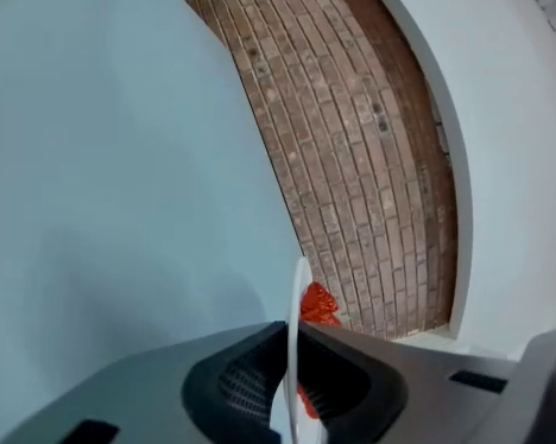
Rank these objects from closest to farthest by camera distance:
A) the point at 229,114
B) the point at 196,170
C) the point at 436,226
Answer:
1. the point at 196,170
2. the point at 229,114
3. the point at 436,226

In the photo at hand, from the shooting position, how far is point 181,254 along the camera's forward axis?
0.534ft

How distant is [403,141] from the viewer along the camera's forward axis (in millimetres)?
547

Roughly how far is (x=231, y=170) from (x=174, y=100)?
152 millimetres

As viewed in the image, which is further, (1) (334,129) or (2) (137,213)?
(1) (334,129)

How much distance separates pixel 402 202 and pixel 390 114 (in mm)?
332

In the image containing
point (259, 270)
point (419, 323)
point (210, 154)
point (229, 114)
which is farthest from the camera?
point (419, 323)

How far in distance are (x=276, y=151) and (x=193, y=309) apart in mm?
600

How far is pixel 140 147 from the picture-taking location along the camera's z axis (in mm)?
148

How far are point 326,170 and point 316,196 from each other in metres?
0.102

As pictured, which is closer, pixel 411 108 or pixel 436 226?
pixel 411 108

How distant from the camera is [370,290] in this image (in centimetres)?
70.7

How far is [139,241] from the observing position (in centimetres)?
12.5

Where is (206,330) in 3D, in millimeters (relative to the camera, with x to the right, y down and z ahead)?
(-73, 107, 154)

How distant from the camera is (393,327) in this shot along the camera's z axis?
73.5 centimetres

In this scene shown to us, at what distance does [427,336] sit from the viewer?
67.1 centimetres

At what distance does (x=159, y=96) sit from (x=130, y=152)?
110mm

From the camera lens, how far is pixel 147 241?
5.22 inches

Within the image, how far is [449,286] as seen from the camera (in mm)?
626

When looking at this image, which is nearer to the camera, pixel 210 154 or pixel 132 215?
pixel 132 215

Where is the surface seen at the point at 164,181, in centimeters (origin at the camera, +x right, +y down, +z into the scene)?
(-11.8, -4.4, 17.0)

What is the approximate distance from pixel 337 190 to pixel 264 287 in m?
0.473

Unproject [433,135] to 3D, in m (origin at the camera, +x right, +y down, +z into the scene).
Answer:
(0.579, -0.342, 0.513)
